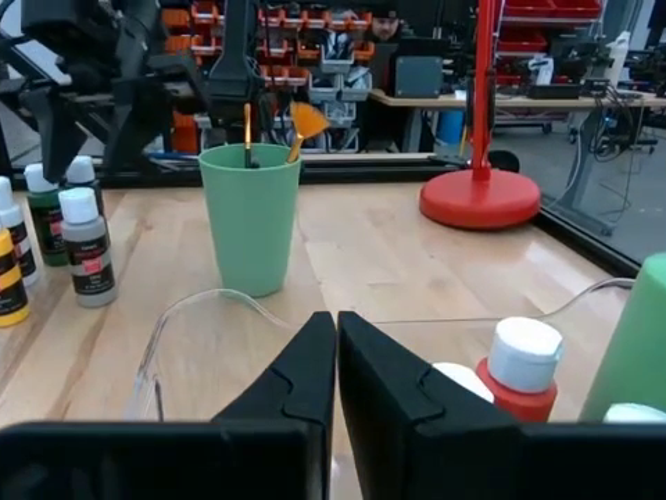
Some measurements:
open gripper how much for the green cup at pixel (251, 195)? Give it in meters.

~0.070 meters.

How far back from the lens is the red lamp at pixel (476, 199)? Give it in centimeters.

~54.9 centimeters.

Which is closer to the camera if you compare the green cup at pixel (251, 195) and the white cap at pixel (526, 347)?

The white cap.

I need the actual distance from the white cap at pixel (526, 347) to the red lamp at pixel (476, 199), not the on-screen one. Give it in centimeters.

~40.0 centimeters.

